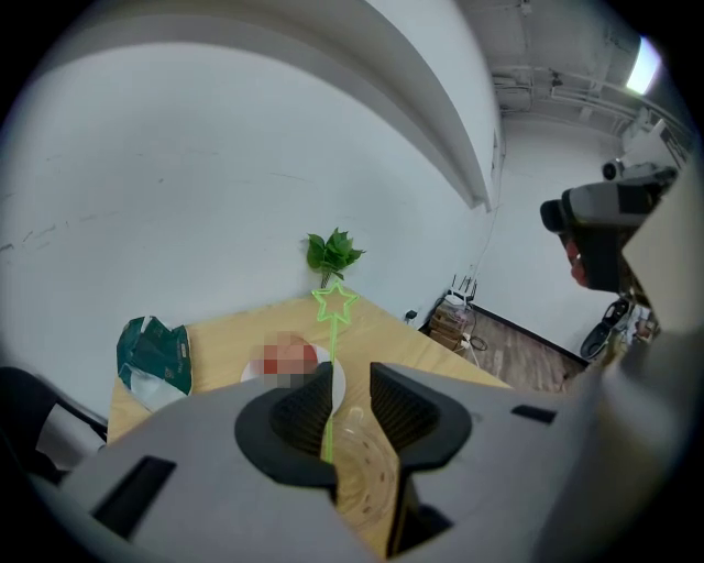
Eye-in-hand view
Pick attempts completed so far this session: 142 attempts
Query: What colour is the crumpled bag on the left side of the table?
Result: Dark green and white
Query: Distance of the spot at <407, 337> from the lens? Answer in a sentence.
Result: The spot at <407, 337> sits 37.2 cm from the camera.
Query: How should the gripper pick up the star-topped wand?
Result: Close the jaws gently around its thin stick, below the star, so that it doesn't bend or snap.
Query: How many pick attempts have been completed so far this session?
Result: So far, 142 attempts have been completed this session.
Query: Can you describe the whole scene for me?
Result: A gripper with black fingers reaches over a light wooden table set against a white wall. On the table are a crumpled bag, a white plate with something reddish on it, a star-topped wand and a clear round item, with a leafy green plant near the back. To the right, the room opens onto a floor with some clutter and exposed pipes overhead.
